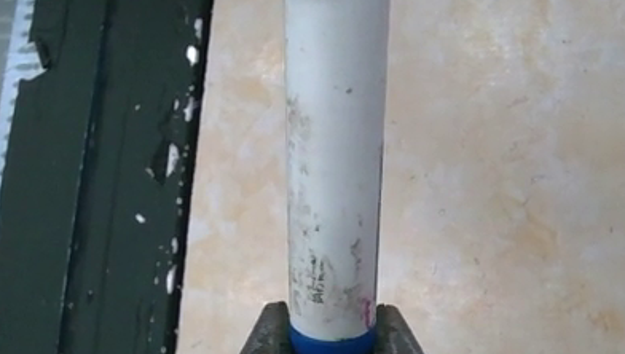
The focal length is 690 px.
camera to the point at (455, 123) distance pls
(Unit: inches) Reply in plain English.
Seen from the camera, the point at (455, 123) lies at a depth of 13.2 in.
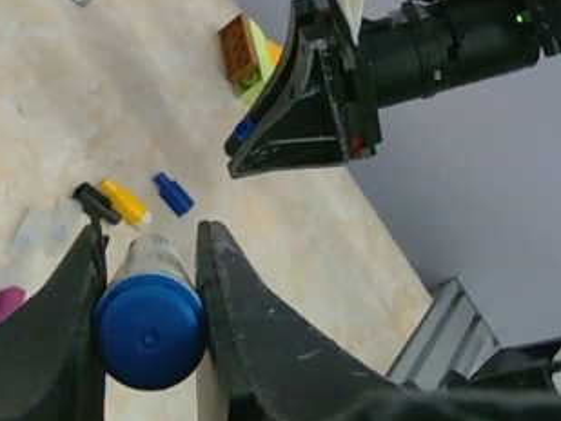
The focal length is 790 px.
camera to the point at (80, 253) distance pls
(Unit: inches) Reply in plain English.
Seen from the camera, the point at (80, 253) lies at a depth of 4.8 in.
